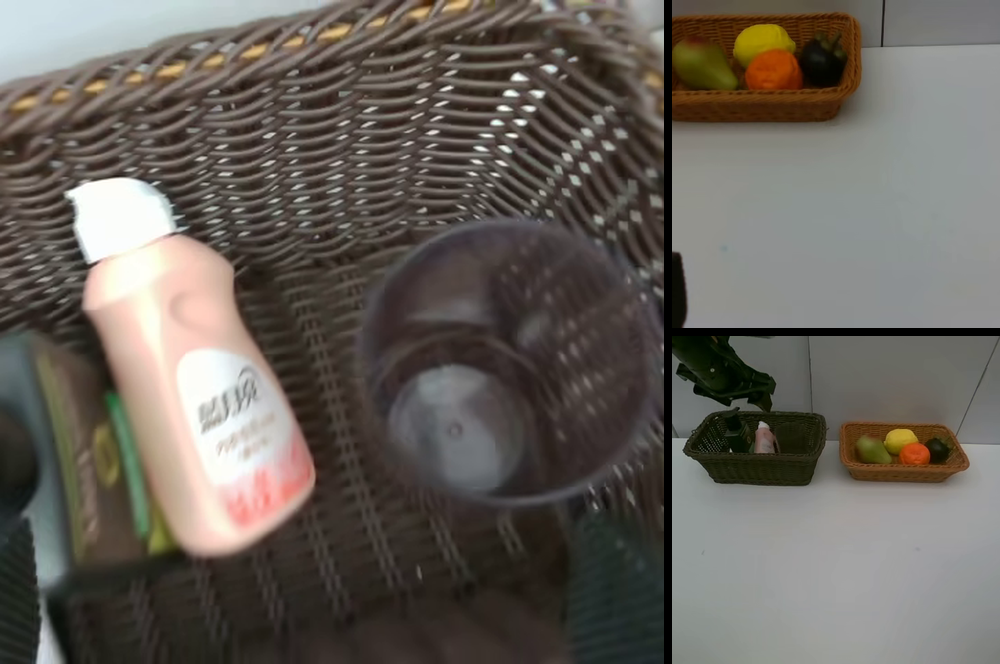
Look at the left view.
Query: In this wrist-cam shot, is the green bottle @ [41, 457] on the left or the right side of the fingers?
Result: left
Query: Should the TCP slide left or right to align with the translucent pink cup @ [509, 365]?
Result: right
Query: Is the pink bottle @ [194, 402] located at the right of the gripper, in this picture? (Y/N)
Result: N
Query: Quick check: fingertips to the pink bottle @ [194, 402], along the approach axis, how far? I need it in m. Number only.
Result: 0.081
